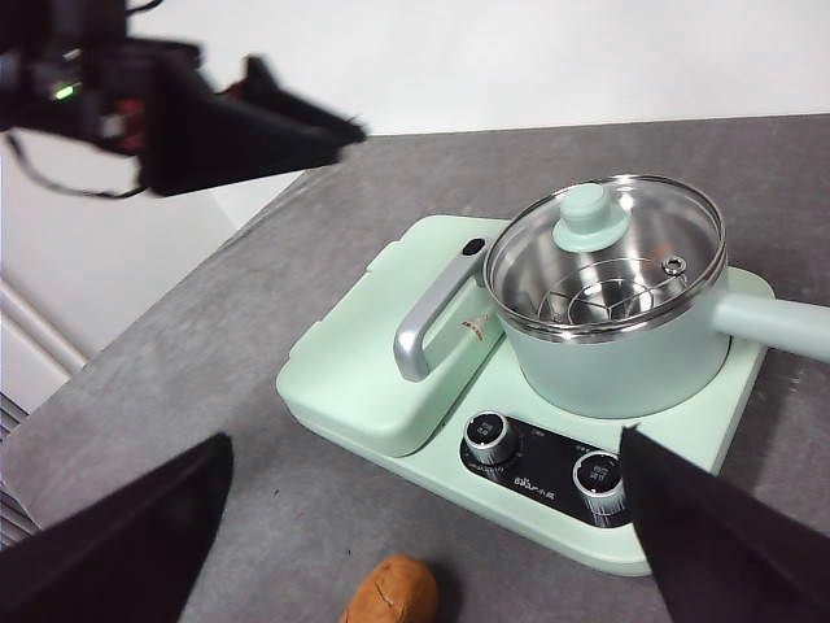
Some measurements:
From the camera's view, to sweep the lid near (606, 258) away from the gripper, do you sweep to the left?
No

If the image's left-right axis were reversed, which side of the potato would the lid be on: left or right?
Left

